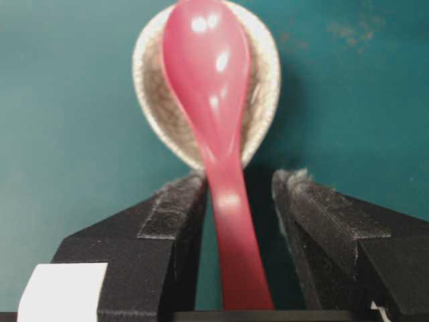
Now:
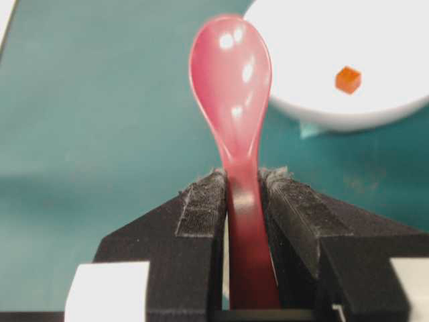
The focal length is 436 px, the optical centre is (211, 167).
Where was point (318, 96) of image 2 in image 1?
out of view
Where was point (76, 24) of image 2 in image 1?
out of view
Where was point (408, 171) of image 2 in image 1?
[410, 20]
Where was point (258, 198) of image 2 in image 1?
moved
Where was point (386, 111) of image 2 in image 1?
out of view
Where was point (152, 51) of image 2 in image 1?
out of view
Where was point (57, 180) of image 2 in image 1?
out of view
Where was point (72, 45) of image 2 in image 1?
out of view
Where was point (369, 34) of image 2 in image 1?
out of view
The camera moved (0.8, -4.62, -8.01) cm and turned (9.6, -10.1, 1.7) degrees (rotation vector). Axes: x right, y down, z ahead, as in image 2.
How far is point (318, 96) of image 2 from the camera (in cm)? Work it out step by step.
In image 1: out of view, so can't triangulate
Depth: about 33.5 cm
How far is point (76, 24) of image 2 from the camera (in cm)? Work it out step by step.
In image 1: out of view, so can't triangulate
Depth: about 49.1 cm
